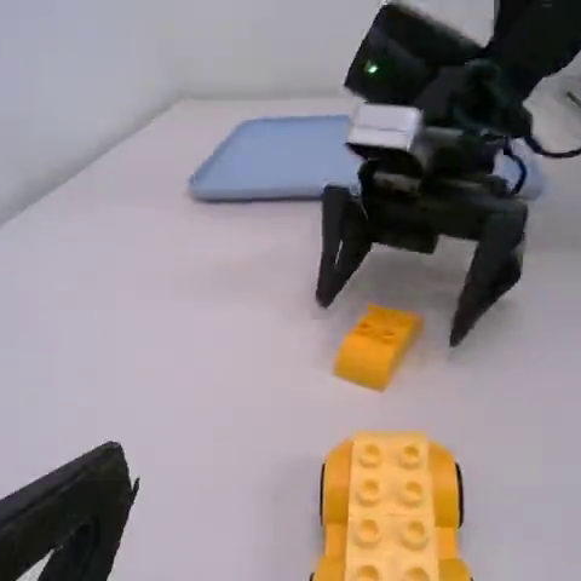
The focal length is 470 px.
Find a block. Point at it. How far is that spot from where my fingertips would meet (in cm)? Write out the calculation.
Where the fingertips would meet: pixel (361, 466), depth ≈ 9.5 cm
Block: pixel (381, 338), depth ≈ 28.5 cm
Ahead = object depth - fingertip depth = 28.5 - 9.5 = 19.0 cm
Right of the fingertips ≈ 1.3 cm
Down from the fingertips ≈ -0.9 cm
Straight-line distance = √(ahead² + right² + down²) = √(19.0² + 1.3² + (-0.9)²) = 19.1 cm
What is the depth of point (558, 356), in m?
0.30
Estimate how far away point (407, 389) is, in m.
0.28
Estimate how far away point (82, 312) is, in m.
0.35
